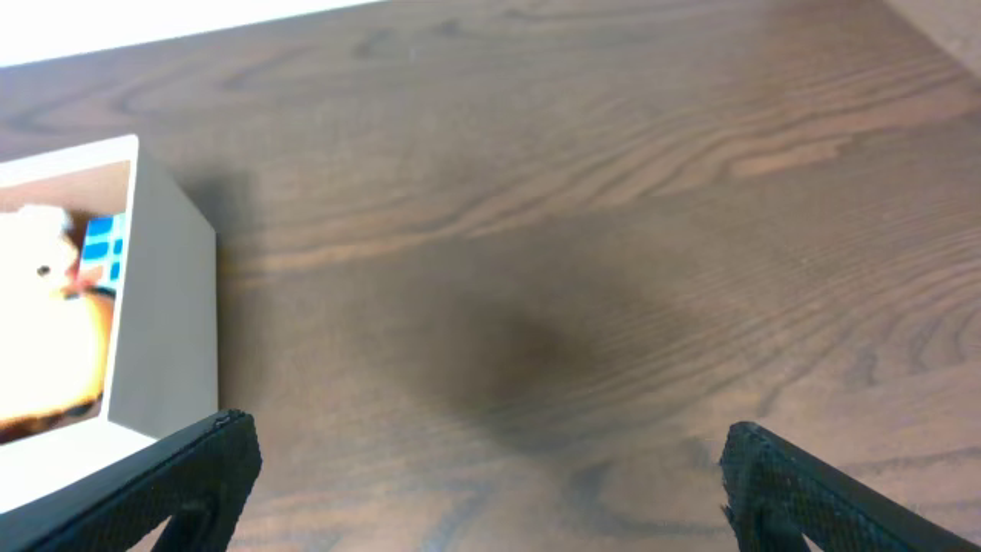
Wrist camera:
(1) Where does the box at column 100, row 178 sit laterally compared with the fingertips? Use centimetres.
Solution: left by 25.1
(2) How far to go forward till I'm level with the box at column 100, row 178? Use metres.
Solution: 0.242
